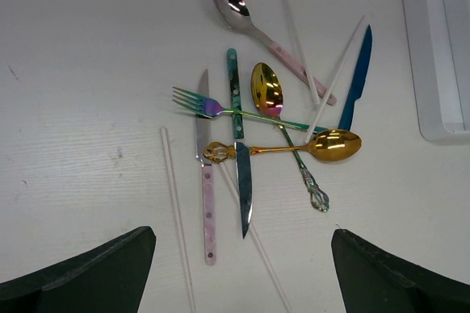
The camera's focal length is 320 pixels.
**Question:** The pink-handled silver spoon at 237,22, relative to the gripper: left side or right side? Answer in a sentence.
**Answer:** Relative to the gripper, the pink-handled silver spoon at 237,22 is on the left.

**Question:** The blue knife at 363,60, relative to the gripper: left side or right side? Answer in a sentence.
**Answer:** Relative to the gripper, the blue knife at 363,60 is on the right.

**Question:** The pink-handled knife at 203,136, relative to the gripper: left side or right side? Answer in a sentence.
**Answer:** Relative to the gripper, the pink-handled knife at 203,136 is on the left.

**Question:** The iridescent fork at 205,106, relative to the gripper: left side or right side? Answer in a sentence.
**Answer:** Relative to the gripper, the iridescent fork at 205,106 is on the left.

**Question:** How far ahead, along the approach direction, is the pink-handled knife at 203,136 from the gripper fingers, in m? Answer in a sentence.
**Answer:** The along-axis distance from the fingertips to the pink-handled knife at 203,136 works out to 0.213 meters.

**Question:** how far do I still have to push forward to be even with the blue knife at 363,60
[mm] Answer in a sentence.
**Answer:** The along-axis distance from the fingertips to the blue knife at 363,60 works out to 361 millimeters.

